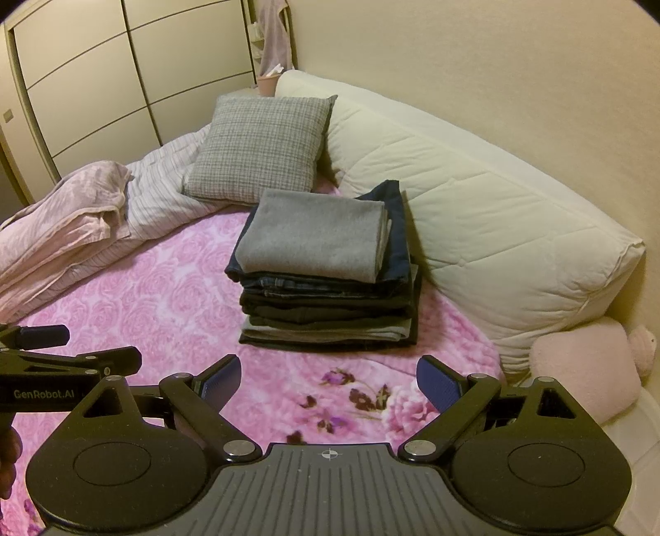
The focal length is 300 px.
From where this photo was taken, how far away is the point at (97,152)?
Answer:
168.1 centimeters
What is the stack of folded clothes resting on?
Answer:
The stack of folded clothes is resting on a bed with a pink floral sheet.
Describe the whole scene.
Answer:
A bed with a pink floral sheet holds a stack of folded dark and grey clothes, with a grey checked cushion and a large cream cushion behind it. Rumpled pink and striped bedding lies to the left, and pale panelled cupboard doors stand in the background. A dark gripper reaches in from the bottom of the view, and part of another one marked GenrobotAI shows at the left edge.
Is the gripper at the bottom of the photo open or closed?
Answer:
The gripper is open, with a wide gap between its two fingers.
